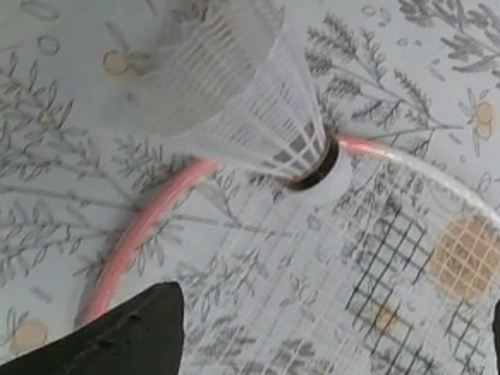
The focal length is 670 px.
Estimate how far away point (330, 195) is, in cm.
25.3
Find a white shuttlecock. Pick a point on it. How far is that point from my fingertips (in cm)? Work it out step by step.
Where the fingertips would meet: pixel (334, 303), depth ≈ 14.9 cm
White shuttlecock: pixel (227, 93), depth ≈ 19.8 cm
Forward = object depth - fingertip depth = 19.8 - 14.9 = 4.9 cm
Right of the fingertips ≈ -3.2 cm
Down from the fingertips ≈ -5.5 cm
Total distance = sqrt(forward^2 + right^2 + down^2) = sqrt(4.9^2 + (-3.2)^2 + (-5.5)^2) = 8.0 cm
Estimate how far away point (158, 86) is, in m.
0.241
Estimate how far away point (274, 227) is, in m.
0.269
